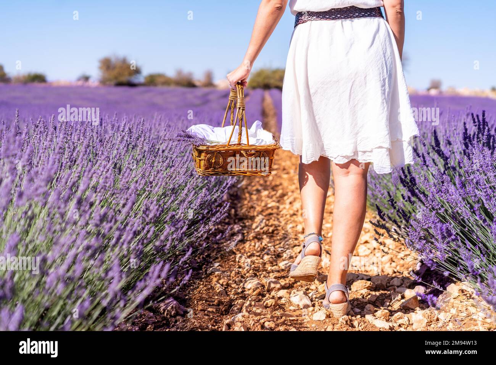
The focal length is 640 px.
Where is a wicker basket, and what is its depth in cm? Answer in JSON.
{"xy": [235, 151], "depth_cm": 211.3}
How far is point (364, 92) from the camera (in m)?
1.988
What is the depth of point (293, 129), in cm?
212.0
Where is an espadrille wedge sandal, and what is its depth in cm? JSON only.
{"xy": [307, 262], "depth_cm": 209.2}
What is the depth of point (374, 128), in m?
1.970
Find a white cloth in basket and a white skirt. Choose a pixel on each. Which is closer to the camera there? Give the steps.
White cloth in basket: at (226, 132), depth: about 228.1 cm
White skirt: at (346, 95), depth: about 199.8 cm
Comparison: 199.8 < 228.1
Closer: white skirt
